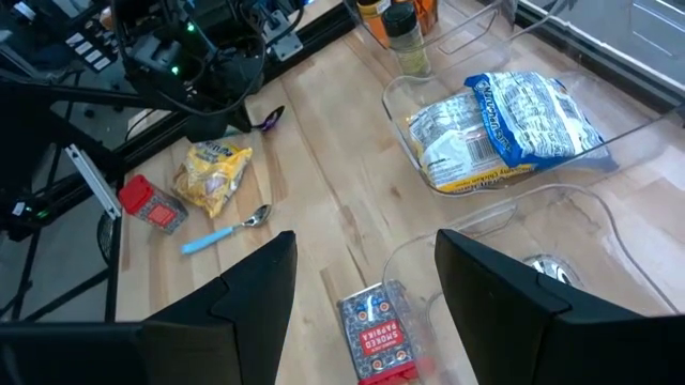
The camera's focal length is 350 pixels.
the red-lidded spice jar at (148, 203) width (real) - 4.9 centimeters
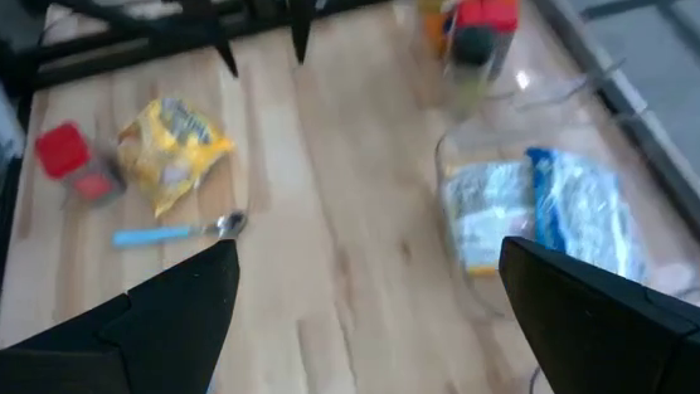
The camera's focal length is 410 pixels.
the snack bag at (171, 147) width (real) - 11.1 centimeters
